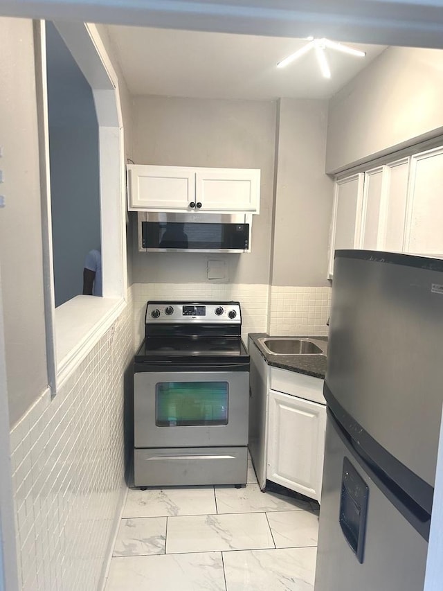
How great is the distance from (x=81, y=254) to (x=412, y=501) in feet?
10.3

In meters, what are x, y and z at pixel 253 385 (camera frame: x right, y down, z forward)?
(0.23, 0.64, 2.81)

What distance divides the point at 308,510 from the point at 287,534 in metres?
0.26

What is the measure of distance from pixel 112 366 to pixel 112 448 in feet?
1.39

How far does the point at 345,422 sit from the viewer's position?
44.1 inches

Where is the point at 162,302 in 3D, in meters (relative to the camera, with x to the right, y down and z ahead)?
(-0.43, 0.05, 2.85)

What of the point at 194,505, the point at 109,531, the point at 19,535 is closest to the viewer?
the point at 19,535

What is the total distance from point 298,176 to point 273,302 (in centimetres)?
90

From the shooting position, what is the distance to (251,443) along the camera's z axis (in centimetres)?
290

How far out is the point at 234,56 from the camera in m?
2.12

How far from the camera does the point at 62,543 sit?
45.8 inches

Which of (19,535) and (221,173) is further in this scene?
(221,173)

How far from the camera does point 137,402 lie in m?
2.39

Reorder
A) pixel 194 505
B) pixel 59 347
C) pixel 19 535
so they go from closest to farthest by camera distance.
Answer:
1. pixel 19 535
2. pixel 59 347
3. pixel 194 505

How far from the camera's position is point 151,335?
2.81 metres

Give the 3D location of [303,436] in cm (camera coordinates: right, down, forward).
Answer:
(47, 81, 227)

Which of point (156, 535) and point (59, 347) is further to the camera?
point (156, 535)

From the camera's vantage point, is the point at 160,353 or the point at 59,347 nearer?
the point at 59,347

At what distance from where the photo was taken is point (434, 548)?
2.05ft

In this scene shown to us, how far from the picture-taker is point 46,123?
39.3 inches

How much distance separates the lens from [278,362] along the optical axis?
2.28 meters

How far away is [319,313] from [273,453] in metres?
1.06

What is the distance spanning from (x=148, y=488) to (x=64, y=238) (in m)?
2.09
